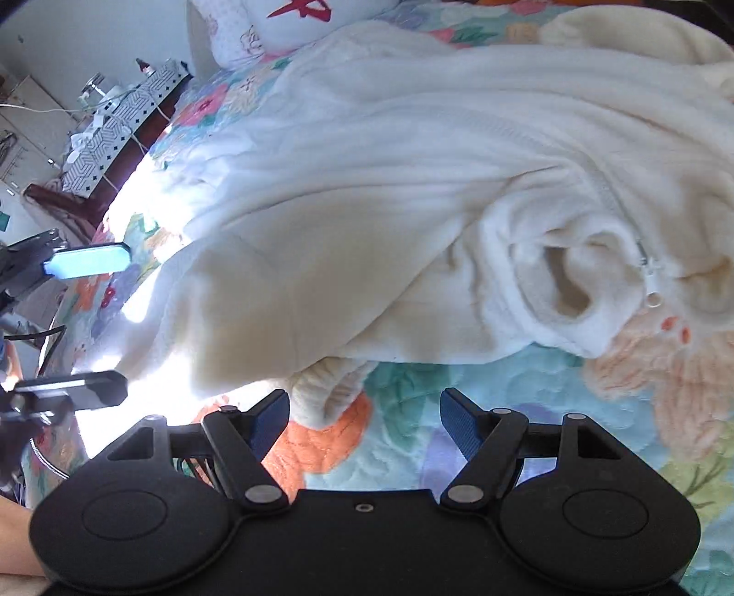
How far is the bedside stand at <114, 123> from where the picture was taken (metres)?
about 0.909 m
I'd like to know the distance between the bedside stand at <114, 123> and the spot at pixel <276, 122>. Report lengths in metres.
about 1.153 m
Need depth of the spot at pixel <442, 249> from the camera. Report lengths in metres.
about 0.180 m
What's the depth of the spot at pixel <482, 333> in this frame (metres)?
about 0.163 m
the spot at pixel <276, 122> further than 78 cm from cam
no
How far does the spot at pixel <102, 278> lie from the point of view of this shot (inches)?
about 18.3 in
